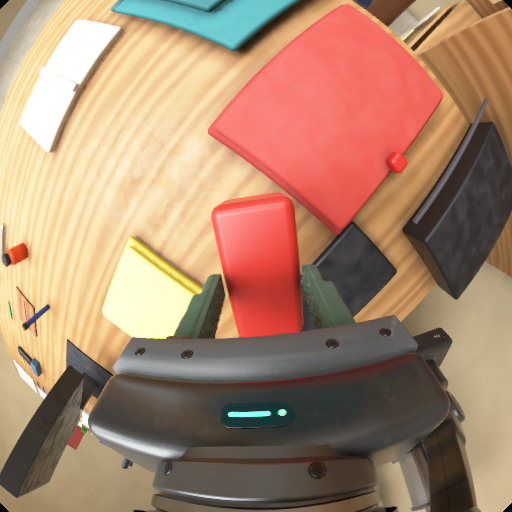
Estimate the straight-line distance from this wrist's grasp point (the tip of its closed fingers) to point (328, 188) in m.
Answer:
0.21

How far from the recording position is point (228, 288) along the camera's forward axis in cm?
16.5

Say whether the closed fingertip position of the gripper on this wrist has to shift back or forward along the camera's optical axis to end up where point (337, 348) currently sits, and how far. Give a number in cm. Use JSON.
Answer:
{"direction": "back", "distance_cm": 10.0}

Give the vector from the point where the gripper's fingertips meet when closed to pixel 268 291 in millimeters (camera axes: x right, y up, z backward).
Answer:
(5, -8, 0)

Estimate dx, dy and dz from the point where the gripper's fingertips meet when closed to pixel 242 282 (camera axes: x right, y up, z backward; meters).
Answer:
(-0.015, -0.001, 0.002)

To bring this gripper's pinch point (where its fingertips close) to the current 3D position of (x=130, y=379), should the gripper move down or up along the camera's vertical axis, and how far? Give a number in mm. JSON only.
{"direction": "down", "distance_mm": 23}

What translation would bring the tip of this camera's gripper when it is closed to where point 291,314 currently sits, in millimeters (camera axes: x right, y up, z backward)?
(24, -29, -7)

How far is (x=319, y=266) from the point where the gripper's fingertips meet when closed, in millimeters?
228

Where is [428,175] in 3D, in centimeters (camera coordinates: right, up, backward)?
(34.6, 16.1, -31.0)

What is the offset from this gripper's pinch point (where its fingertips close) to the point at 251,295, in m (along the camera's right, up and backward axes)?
(-0.008, -0.012, -0.002)

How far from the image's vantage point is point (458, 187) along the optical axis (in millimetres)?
247

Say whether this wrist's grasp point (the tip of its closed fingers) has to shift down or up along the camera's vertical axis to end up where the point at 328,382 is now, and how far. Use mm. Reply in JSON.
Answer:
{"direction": "down", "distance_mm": 16}

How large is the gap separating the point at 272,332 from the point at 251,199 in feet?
0.37

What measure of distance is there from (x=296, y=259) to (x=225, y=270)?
5.3 cm

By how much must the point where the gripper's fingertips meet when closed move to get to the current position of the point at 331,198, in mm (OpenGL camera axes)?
(110, 107, -142)

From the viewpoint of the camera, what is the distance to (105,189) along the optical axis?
0.34 metres

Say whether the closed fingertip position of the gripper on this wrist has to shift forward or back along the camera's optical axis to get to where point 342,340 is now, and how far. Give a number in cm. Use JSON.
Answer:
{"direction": "back", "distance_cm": 9.8}

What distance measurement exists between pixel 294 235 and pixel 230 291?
65 millimetres

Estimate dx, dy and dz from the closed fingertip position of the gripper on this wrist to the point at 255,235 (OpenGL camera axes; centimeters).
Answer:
(-0.5, 3.3, 1.6)

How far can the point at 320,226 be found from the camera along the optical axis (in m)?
0.36
